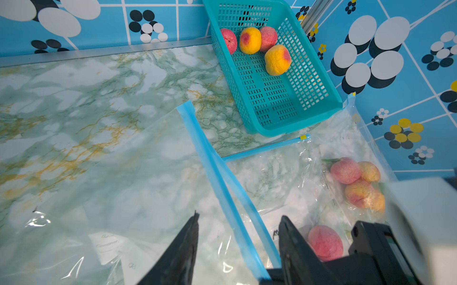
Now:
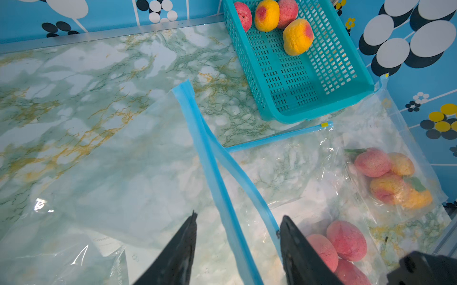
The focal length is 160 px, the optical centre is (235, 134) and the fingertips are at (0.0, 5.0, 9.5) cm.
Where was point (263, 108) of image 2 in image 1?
[248, 123]
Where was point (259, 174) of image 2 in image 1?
[245, 184]
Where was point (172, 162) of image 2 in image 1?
[161, 175]
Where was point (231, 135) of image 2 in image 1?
[219, 147]
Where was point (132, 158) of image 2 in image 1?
[120, 172]
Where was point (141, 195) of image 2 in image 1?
[129, 208]
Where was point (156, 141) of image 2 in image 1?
[145, 155]
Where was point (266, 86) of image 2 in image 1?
[250, 102]
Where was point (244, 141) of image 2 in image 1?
[231, 153]
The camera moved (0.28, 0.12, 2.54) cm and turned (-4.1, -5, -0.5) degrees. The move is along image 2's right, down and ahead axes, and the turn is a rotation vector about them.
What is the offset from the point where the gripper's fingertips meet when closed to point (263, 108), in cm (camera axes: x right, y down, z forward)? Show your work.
Same point in image 1: (248, 123)
Lens distortion: small
With the camera's turn undone = (248, 123) rotated by (4.1, 5, 0.5) degrees = (262, 111)
Shift in y = 111 - 108 = 3 px, too small to triangulate
Depth by eye ≈ 32.7 cm
Right of the camera ≈ 5.7 cm
Down from the camera ≈ -4.8 cm
From the fingertips = (right, down, depth) - fingertips = (5.7, -4.8, 32.7) - (0.0, 5.0, 9.5) = (5.7, -9.8, 23.2) cm
Would the fingertips close on that exact spot? no
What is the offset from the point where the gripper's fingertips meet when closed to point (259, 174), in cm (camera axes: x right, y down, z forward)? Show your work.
Same point in image 1: (245, 184)
Lens distortion: small
With the camera's turn undone = (245, 184) rotated by (4.1, 5, 0.5) degrees = (258, 172)
Shift in y = 172 - 174 = -2 px, too small to triangulate
Depth by eye ≈ 33.9 cm
Right of the camera ≈ 4.9 cm
Down from the camera ≈ 8.1 cm
From the fingertips = (right, down, depth) - fingertips = (4.9, 8.1, 33.9) - (0.0, 5.0, 9.5) = (4.9, 3.1, 24.4) cm
Would the fingertips close on that exact spot? no
